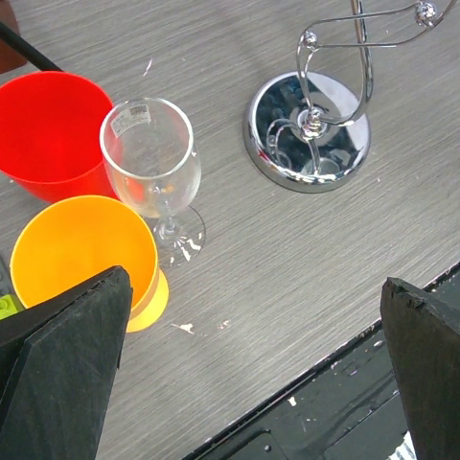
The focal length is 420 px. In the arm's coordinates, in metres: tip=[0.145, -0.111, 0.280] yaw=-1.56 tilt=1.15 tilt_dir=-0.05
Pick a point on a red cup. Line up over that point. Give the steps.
Red cup: at (40, 115)
Where the gripper would land: (218, 323)
Gap right in the picture ≈ -0.141 m
Gap up in the picture ≈ 0.139 m
Picture right, in the arm's axes = (cos(yaw), sin(yaw)) = (cos(-1.56), sin(-1.56)) = (0.011, -1.000)
Picture up, in the arm's axes = (-sin(yaw), cos(yaw)) = (1.000, 0.011)
Move = gap right · picture right + gap up · picture up = -0.141 · (0.011, -1.000) + 0.139 · (1.000, 0.011) = (0.137, 0.143) m
New position = tip + move = (0.145, -0.111) + (0.137, 0.143) = (0.282, 0.032) m
Length of the move = √(0.137² + 0.143²) = 0.198 m
Lined up to begin with (within 0.02 m)? 0.198 ≥ 0.02, so no
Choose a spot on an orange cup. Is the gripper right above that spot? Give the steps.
Orange cup: at (86, 235)
Where the gripper would land: (218, 323)
Gap right in the picture ≈ -0.099 m
Gap up in the picture ≈ 0.051 m
Picture right, in the arm's axes = (cos(yaw), sin(yaw)) = (cos(-1.56), sin(-1.56)) = (0.011, -1.000)
Picture up, in the arm's axes = (-sin(yaw), cos(yaw)) = (1.000, 0.011)
Move = gap right · picture right + gap up · picture up = -0.099 · (0.011, -1.000) + 0.051 · (1.000, 0.011) = (0.050, 0.100) m
New position = tip + move = (0.145, -0.111) + (0.050, 0.100) = (0.195, -0.011) m
Length of the move = √(0.050² + 0.100²) = 0.112 m
Lined up (within 0.02 m)? 0.112 ≥ 0.02, so no
